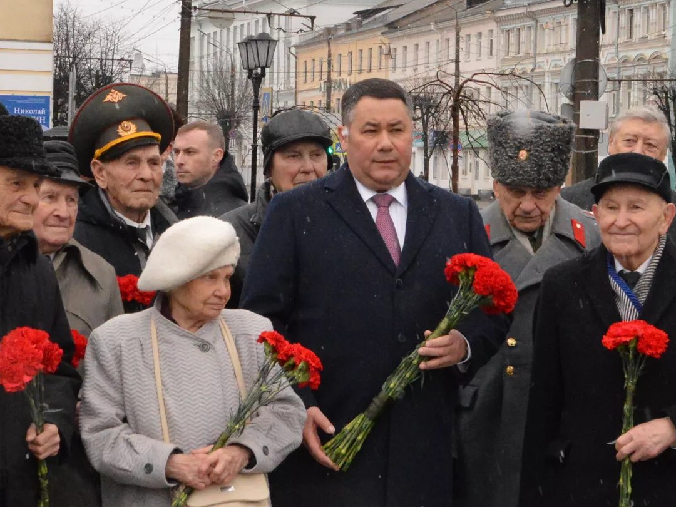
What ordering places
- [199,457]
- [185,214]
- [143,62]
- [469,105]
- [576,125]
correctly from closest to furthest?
[199,457] < [185,214] < [576,125] < [469,105] < [143,62]

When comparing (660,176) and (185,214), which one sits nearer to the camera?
(660,176)

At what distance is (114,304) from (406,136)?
1197mm

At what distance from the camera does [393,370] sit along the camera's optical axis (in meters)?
5.45

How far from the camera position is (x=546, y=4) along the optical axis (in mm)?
72526

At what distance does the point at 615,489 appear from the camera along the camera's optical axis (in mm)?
5181

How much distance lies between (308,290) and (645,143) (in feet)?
5.47

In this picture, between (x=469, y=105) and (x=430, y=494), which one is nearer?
(x=430, y=494)

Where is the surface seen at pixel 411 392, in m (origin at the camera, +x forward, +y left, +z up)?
(5.47, -0.25, -0.46)

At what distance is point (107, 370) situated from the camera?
16.9ft

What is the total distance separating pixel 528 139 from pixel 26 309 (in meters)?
1.90

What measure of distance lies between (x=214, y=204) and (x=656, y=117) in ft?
7.86

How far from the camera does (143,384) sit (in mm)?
5128

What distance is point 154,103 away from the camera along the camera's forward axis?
6.12 m

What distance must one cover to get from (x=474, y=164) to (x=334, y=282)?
72.3 meters

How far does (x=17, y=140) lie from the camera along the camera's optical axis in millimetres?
4970

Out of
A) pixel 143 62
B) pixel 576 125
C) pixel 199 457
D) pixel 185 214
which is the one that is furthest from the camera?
pixel 143 62

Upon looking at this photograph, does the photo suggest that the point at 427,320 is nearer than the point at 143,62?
Yes

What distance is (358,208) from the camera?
560cm

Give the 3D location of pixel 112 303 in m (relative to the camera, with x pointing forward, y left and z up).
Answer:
(5.79, 0.80, -0.18)

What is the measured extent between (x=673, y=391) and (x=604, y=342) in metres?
0.39

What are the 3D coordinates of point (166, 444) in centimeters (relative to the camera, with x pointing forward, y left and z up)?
(503, 53, -58)

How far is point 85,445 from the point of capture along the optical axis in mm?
5126
